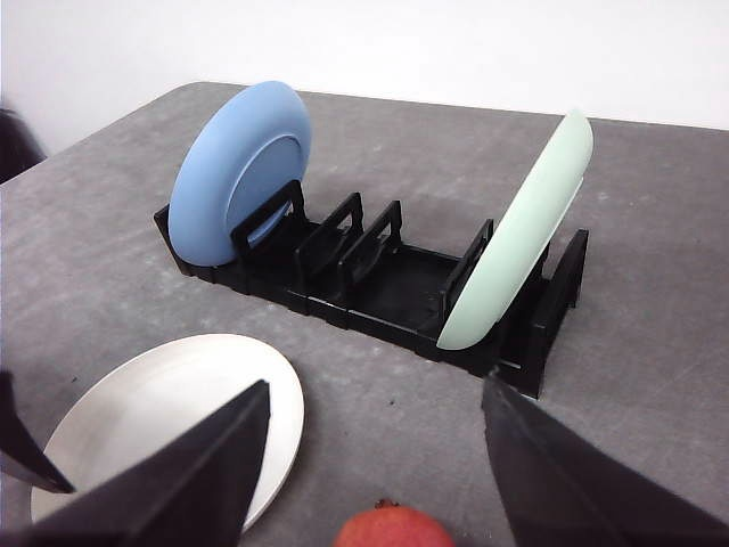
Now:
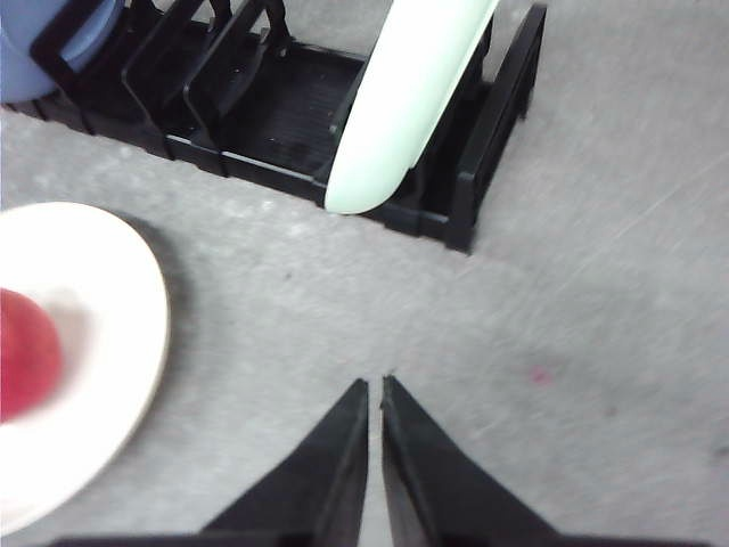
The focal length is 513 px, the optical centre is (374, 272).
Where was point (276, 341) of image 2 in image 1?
[381, 451]
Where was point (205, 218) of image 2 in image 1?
[329, 356]
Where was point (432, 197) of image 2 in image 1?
[508, 350]
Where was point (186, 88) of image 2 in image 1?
[340, 263]
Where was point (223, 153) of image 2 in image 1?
[349, 311]
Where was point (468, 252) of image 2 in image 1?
[536, 396]
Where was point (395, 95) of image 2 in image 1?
[504, 261]
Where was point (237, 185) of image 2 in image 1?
[354, 335]
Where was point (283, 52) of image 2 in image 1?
[394, 251]
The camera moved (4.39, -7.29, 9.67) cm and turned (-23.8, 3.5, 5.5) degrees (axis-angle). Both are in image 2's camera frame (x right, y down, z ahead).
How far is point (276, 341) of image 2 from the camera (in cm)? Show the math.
Match in image 1: (381, 451)
Lens distortion: small
With the camera's turn undone = (381, 451) rotated by (23.8, -3.5, -5.5) degrees = (356, 231)
Disparity in y = 231 - 341 = -110 px
Pixels from centre = 231 - 272 = -41 px
Depth = (focal length · move down - pixels from centre · move ahead) / disparity = (513 · (-7.29) - (-41) · 9.67) / (-110) = (-3739.77 - (-396.47)) / (-110) = -3343.3 / (-110) = 30.4 cm
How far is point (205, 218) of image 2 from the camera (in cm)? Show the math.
Match in image 1: (329, 356)
Lens distortion: small
With the camera's turn undone = (329, 356) rotated by (23.8, -3.5, -5.5) degrees = (294, 145)
Disparity in x = 294 - 205 = 89 px
Pixels from centre = 294 - 374 = -80 px
Depth = (focal length · move right - pixels from centre · move ahead) / disparity = (513 · 4.39 - (-80) · 9.67) / 89 = (2252.07 - (-773.6)) / 89 = 3025.67 / 89 = 34.0 cm
